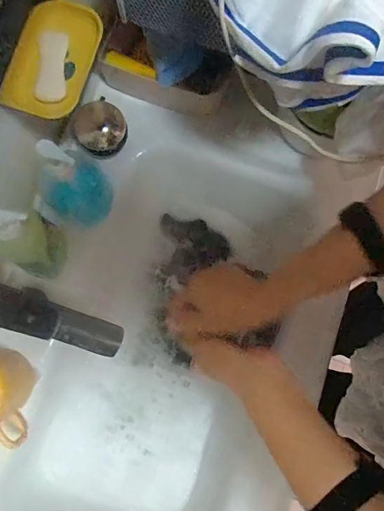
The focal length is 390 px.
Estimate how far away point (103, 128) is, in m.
0.542
